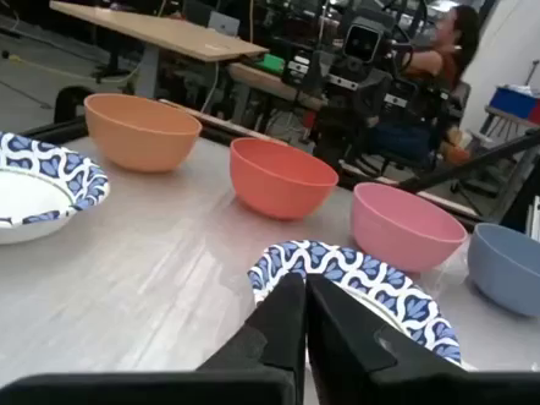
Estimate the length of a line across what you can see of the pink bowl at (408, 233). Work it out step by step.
Physical size ≈ 13.4 cm
Edge pixels: (353, 203), (449, 254)
Size in the image = sqrt((449 - 353)^2 + (254 - 203)^2) = 109 px
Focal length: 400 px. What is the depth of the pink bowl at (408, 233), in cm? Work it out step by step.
Distance = focal length * physical size / size in the image = 400 * 13.4 / 109 = 49.2 cm
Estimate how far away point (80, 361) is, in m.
0.265
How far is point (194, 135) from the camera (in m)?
0.543
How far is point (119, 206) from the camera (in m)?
0.459
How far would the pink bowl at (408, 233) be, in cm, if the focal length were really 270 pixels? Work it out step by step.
Distance = focal length * physical size / size in the image = 270 * 13.4 / 109 = 33.2 cm
